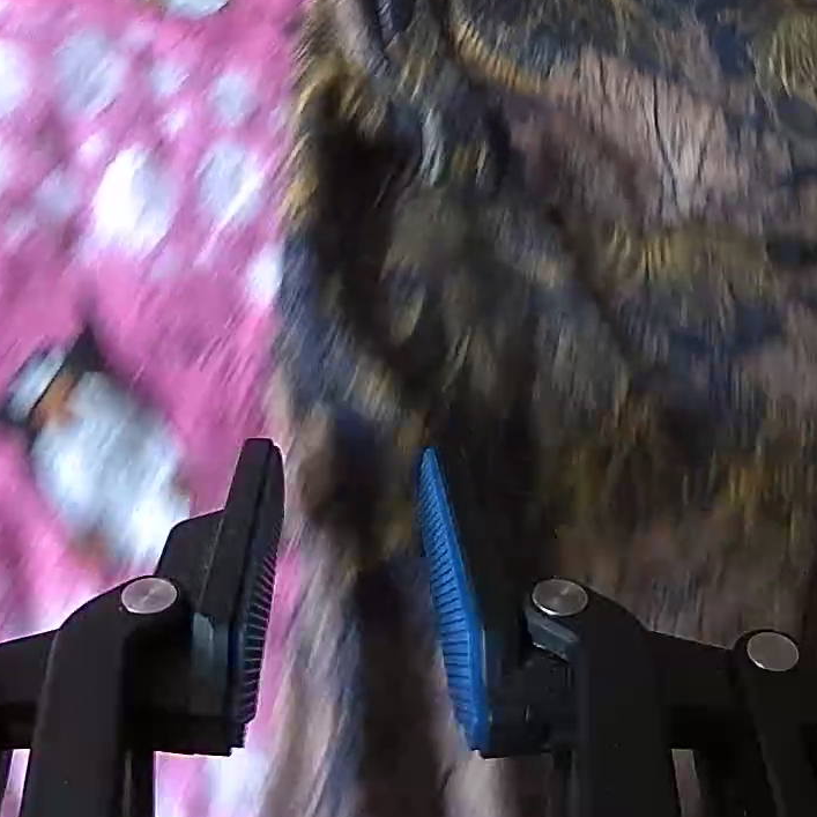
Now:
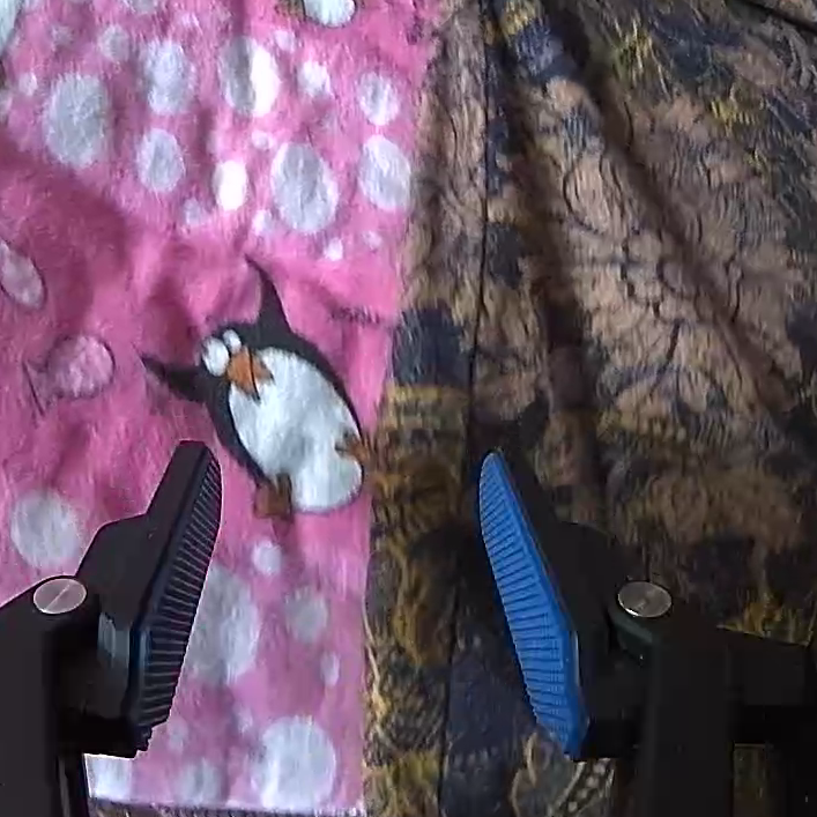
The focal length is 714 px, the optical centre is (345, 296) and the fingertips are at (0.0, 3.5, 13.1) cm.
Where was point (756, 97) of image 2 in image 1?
[796, 427]
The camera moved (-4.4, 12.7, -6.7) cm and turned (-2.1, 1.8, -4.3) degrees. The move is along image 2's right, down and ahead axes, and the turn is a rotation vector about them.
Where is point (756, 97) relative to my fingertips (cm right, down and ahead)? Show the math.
Match in image 1: (796, 427)
Lens distortion: too large to triangulate
Estimated depth ≈ 25.3 cm
Right of the camera ≈ 17.1 cm
Down from the camera ≈ -8.3 cm
From the fingertips = (right, down, depth) − fingertips = (17.1, -8.3, 25.3) − (0.0, 3.5, 13.1) = (17.1, -11.8, 12.2) cm
If I closed now, would that point be between the fingertips? no
